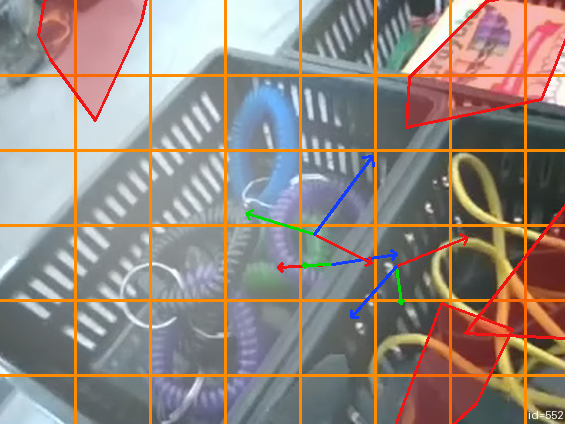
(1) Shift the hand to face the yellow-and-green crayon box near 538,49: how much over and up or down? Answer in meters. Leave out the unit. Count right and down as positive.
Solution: [0.072, -0.074]
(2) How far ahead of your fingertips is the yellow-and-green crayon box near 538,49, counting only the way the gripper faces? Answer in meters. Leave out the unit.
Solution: 0.133
